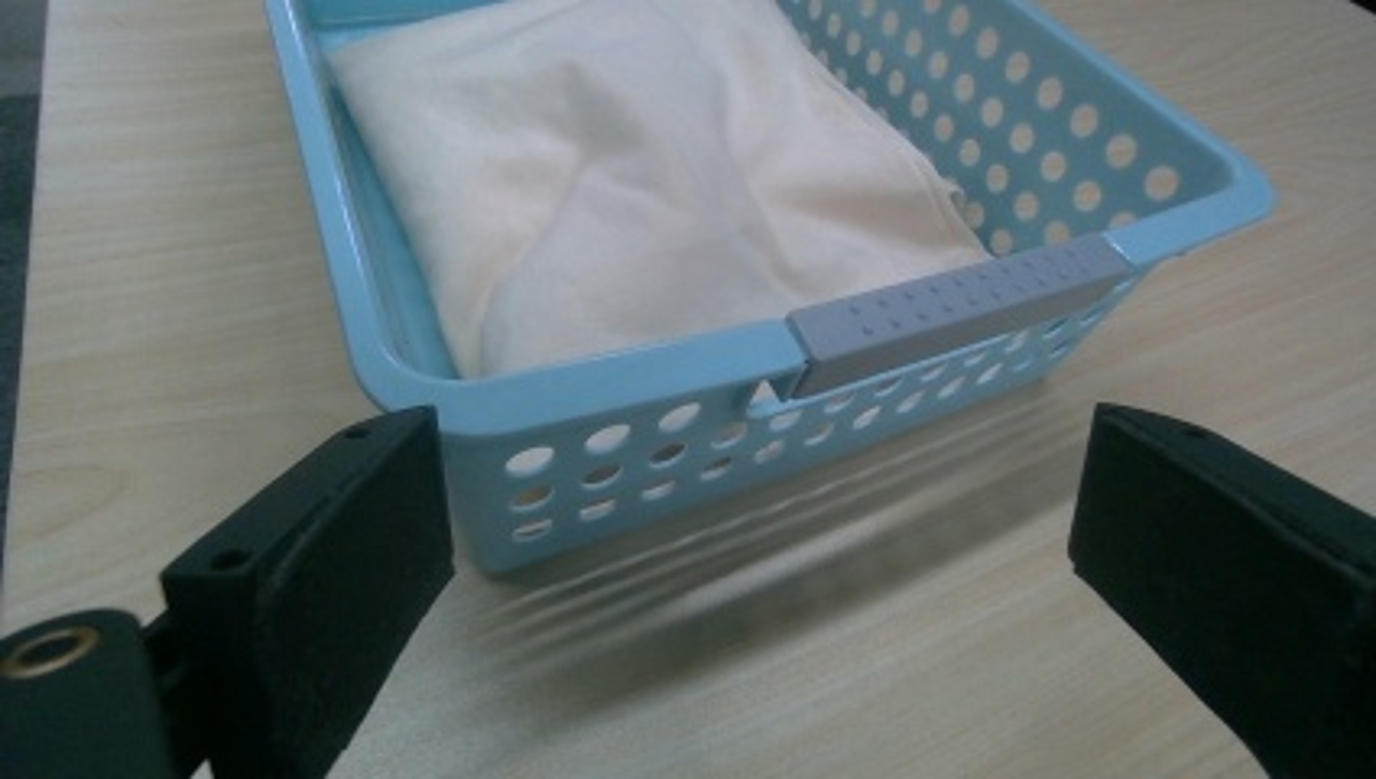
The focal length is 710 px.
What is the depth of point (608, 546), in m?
0.18
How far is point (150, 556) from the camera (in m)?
0.16
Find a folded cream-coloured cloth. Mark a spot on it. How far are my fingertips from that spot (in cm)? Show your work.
Where the fingertips would meet: pixel (748, 436), depth ≈ 11.4 cm
Folded cream-coloured cloth: pixel (650, 180), depth ≈ 20.1 cm
Ahead = object depth − fingertip depth = 20.1 − 11.4 = 8.7 cm
Right of the fingertips ≈ -2.0 cm
Down from the fingertips ≈ -6.7 cm
Distance = √(ahead² + right² + down²) = √(8.7² + (-2.0)² + (-6.7)²) = 11.2 cm
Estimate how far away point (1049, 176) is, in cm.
22.1
